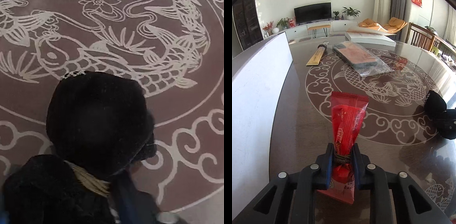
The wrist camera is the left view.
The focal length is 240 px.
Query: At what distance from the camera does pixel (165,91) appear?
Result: 159 mm
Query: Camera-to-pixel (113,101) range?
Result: 105 mm
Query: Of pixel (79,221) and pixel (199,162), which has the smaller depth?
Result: pixel (79,221)
